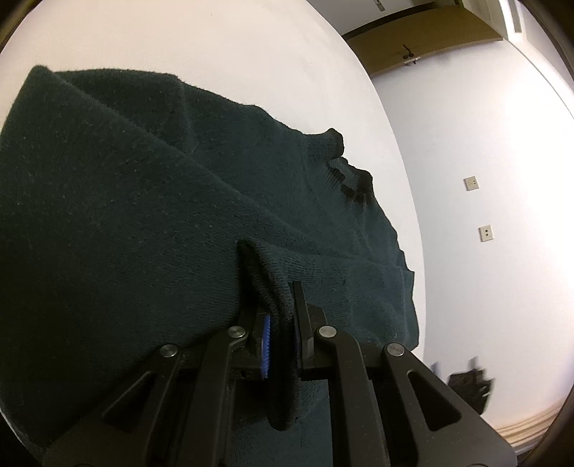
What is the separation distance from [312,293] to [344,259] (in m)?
0.053

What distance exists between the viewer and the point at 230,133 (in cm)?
10.9

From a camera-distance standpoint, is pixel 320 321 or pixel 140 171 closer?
pixel 140 171

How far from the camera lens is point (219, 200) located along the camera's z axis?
0.093 meters

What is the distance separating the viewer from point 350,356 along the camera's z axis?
2.46 inches

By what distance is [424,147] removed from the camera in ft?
4.309

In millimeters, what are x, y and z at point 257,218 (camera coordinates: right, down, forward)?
(-11, -7, 110)

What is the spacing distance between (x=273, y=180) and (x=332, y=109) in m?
0.201

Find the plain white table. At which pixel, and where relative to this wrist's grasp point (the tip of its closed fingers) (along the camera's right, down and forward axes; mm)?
(215, 47), offset (-49, -176, -11)

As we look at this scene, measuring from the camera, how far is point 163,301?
0.071 metres

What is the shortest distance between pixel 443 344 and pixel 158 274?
1.684m

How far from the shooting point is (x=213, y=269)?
8.8 cm

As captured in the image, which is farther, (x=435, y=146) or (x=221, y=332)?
(x=435, y=146)

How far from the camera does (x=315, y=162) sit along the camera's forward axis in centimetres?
17.6

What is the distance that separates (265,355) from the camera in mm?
70

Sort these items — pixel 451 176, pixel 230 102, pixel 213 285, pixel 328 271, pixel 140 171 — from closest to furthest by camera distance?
pixel 140 171, pixel 213 285, pixel 230 102, pixel 328 271, pixel 451 176

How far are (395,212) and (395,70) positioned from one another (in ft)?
6.866

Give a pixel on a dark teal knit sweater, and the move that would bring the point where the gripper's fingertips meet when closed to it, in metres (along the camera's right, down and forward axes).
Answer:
(151, 216), offset (-0.046, -0.041, -0.061)

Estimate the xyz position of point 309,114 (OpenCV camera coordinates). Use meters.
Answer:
(0.030, -0.120, 0.203)
